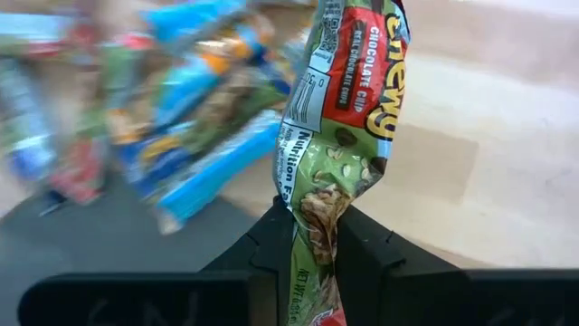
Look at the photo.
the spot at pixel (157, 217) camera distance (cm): 23.0
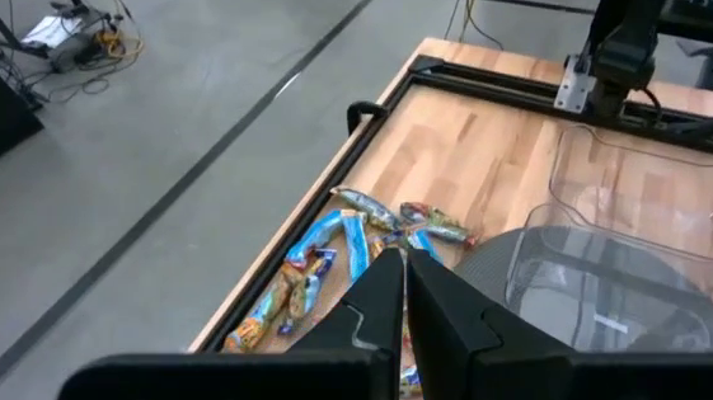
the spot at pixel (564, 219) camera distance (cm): 61.3
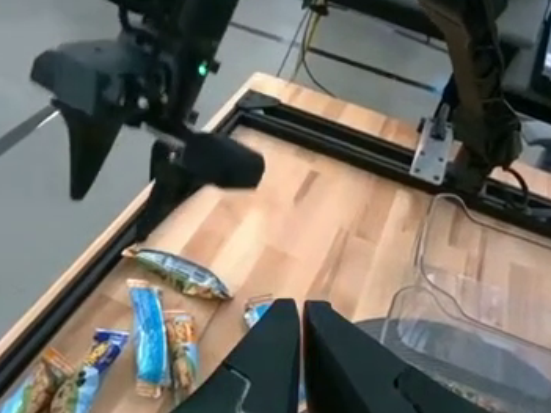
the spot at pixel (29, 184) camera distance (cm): 182.4
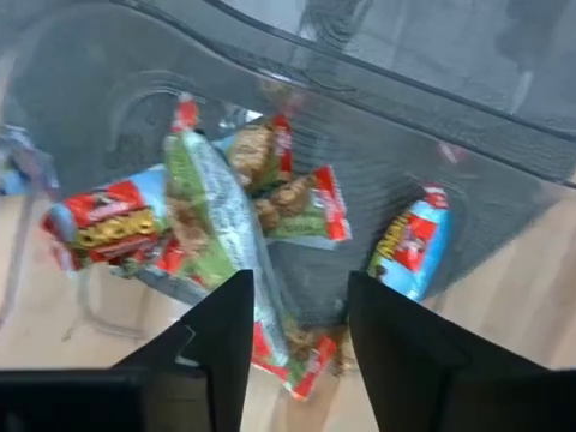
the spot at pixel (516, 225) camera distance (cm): 27.4
